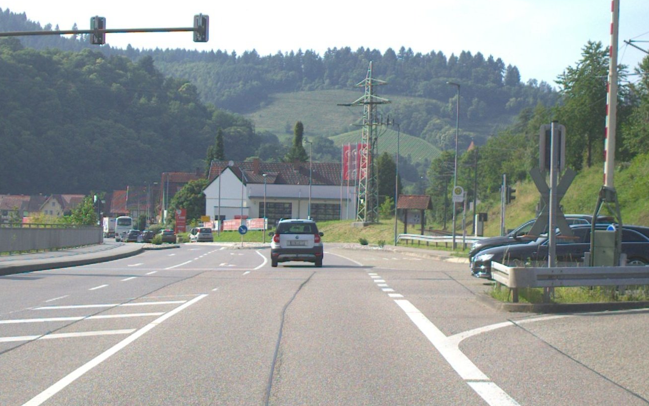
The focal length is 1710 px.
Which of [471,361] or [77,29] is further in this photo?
[77,29]

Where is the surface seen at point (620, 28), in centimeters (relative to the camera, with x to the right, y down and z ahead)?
(511, -299, 2974)

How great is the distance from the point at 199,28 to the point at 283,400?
3534cm

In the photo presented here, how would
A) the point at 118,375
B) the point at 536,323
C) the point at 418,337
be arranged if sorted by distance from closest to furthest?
the point at 118,375 < the point at 418,337 < the point at 536,323

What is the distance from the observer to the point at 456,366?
56.5ft

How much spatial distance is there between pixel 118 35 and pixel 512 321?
1071 inches

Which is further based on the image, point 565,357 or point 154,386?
point 565,357

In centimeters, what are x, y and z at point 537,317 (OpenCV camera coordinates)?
(317, 169, 2553)

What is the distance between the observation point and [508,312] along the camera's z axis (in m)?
26.7

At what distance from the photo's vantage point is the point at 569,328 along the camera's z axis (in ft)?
75.3

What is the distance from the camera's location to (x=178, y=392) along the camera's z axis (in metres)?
14.4

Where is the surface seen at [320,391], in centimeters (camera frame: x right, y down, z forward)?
(-3, 160, 1462)

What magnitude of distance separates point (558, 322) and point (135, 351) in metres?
7.81

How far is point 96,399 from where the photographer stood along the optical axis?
1368 cm

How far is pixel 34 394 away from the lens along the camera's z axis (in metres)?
14.0

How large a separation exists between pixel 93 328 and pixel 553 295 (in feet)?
28.7

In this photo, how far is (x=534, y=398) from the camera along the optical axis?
46.9 feet

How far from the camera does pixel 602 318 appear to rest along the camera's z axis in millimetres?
25308

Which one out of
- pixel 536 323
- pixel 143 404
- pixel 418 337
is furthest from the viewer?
pixel 536 323

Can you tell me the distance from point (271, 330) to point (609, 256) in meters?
9.12

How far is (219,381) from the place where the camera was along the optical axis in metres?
15.3

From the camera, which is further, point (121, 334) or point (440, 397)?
point (121, 334)

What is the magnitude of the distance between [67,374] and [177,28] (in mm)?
33545
